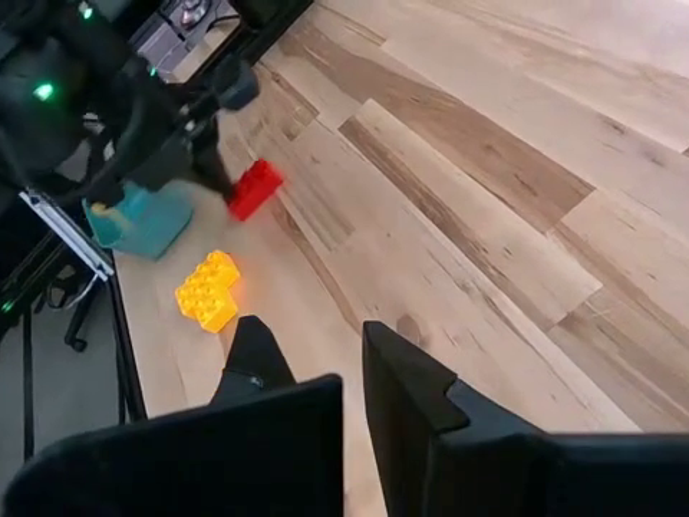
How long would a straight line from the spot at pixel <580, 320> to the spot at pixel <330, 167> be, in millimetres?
258 mm
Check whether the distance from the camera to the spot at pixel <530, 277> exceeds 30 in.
no
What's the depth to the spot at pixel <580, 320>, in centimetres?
Estimated at 27.5 cm.
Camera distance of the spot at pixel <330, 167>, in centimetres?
44.5 cm or so.
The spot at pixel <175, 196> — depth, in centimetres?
It's about 50.9 cm away.
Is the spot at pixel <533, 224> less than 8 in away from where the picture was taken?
no
